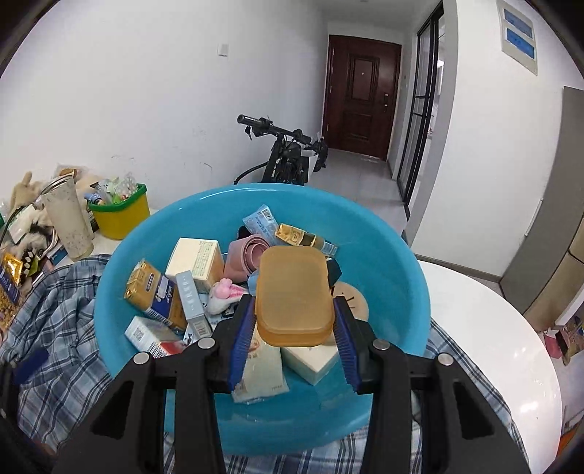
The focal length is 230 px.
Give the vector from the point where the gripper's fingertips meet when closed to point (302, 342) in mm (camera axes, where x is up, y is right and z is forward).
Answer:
(-13, 5, -23)

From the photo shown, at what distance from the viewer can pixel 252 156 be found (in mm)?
1542

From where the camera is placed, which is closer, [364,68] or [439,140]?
[439,140]

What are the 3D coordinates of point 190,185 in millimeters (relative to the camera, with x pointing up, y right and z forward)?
(293, -498, 1015)

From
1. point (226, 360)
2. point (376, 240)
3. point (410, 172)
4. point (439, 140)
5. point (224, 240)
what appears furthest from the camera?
point (410, 172)

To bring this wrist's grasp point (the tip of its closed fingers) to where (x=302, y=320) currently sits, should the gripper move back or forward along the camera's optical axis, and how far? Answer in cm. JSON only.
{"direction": "back", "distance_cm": 2.5}

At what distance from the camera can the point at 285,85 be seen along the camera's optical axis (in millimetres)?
1697

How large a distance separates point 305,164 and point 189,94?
157.3 centimetres

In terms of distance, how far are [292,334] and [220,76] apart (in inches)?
51.04

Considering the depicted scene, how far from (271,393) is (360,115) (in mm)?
3965

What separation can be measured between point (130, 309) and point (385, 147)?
13.248 feet

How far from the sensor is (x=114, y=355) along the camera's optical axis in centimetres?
11.2

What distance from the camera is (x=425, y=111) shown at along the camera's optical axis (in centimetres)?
160.6

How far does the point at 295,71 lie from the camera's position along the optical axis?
177.0 cm

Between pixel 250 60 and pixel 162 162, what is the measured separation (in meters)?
0.932

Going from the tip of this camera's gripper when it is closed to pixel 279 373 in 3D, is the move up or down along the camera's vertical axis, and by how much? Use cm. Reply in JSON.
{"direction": "down", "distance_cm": 8.3}

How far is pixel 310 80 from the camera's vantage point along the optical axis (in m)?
2.301

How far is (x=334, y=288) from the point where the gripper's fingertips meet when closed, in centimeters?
11.1

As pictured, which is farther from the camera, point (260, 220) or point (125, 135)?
point (125, 135)

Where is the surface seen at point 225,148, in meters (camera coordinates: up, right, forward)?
(0.563, -0.386, 1.206)

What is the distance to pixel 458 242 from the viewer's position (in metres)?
1.270

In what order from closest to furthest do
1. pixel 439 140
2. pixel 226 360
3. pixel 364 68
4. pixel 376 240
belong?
pixel 226 360
pixel 376 240
pixel 439 140
pixel 364 68

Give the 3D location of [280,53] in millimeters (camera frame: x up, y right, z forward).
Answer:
(1603, -83, 1382)

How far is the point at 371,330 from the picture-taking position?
0.287 ft

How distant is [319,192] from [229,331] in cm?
28.0

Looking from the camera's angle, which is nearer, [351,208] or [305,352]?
[305,352]

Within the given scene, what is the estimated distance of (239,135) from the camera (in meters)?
1.302
